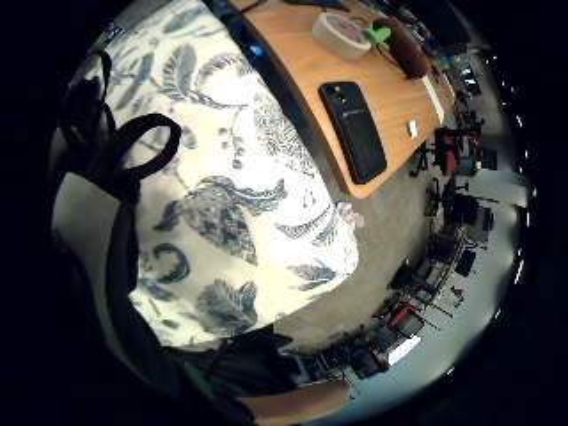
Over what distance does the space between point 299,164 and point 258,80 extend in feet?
0.339

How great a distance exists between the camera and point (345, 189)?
0.210 metres

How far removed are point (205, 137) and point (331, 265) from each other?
0.632 feet

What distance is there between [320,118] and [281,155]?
102 millimetres

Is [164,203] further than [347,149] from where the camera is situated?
No

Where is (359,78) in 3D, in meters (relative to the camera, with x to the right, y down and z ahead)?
(0.142, -0.226, 0.196)

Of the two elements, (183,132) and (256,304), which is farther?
(256,304)

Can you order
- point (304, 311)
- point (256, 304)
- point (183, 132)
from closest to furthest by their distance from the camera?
point (183, 132)
point (256, 304)
point (304, 311)

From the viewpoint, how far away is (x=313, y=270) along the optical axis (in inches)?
5.74

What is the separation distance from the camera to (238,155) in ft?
0.371

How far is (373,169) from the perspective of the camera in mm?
196

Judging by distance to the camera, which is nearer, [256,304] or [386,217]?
[256,304]

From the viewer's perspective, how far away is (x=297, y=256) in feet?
0.452

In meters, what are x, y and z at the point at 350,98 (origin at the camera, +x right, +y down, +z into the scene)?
(0.099, -0.148, 0.173)

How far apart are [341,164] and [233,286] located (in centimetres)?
21.0

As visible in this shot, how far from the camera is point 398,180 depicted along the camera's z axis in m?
1.183

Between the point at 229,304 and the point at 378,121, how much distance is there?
0.371 m

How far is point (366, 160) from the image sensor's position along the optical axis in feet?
0.621

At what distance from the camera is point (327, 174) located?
992 mm

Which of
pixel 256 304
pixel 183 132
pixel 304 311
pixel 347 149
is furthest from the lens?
pixel 304 311

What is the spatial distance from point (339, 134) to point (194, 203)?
0.648 ft

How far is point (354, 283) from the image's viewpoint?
4.068ft

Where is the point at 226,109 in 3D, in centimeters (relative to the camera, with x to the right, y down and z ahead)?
(-5.6, -7.9, 10.8)
